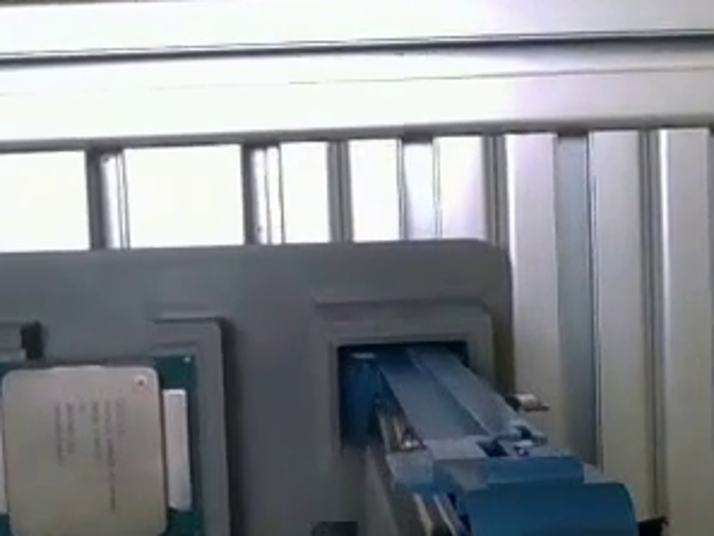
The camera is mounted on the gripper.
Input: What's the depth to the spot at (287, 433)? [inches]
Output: 9.3 in
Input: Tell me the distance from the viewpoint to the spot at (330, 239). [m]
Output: 0.244 m
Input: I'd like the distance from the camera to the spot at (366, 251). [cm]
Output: 23.8 cm
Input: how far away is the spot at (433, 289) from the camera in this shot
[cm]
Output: 23.7 cm
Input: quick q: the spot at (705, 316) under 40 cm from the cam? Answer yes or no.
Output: yes
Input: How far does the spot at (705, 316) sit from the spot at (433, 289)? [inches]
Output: 2.9 in
